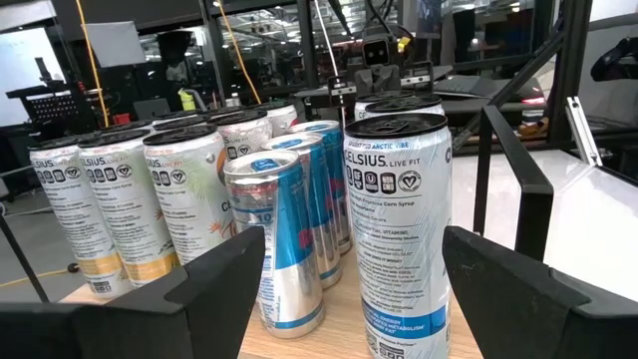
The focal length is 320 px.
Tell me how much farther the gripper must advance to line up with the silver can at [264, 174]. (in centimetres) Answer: Around 10cm forward.
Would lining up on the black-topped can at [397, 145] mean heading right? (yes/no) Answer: Yes
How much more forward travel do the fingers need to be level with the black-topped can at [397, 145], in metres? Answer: That'd be 0.05m.
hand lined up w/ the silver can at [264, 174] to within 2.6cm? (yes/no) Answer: No
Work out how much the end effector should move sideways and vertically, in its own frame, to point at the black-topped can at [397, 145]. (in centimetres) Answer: Shift 3cm right and 2cm up.
